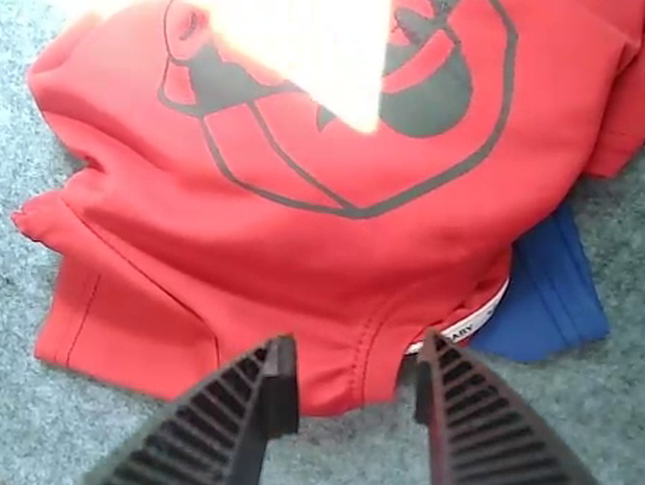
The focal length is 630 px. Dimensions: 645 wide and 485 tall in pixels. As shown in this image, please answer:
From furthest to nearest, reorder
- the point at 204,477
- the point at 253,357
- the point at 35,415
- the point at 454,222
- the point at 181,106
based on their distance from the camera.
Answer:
the point at 35,415 → the point at 181,106 → the point at 454,222 → the point at 253,357 → the point at 204,477

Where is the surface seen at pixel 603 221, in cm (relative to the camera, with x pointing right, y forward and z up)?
(11.5, 25.8, 0.9)

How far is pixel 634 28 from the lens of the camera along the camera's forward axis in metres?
0.22

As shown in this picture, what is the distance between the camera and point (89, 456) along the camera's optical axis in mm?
293

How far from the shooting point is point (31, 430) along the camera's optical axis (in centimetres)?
29.7

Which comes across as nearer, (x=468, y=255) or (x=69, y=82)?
(x=468, y=255)

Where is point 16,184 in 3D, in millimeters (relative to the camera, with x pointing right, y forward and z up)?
(-146, 305, 27)

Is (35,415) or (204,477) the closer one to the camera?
(204,477)

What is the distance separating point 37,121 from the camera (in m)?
0.30

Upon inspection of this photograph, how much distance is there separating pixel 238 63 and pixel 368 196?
69 millimetres

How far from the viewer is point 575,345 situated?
0.25 meters

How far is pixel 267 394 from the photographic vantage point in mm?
119

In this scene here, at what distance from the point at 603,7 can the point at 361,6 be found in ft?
0.28

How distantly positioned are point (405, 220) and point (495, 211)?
1.22 inches

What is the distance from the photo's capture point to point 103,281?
28.9cm

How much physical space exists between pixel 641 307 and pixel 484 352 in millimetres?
65

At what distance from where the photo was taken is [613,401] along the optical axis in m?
0.25

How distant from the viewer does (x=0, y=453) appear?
29.9 cm

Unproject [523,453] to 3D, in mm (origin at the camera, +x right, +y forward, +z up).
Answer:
(29, 91, -30)

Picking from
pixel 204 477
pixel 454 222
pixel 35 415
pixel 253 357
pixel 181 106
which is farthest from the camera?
pixel 35 415

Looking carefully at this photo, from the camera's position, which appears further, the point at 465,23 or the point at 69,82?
the point at 69,82

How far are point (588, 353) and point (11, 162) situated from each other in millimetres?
274

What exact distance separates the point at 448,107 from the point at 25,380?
22.7cm
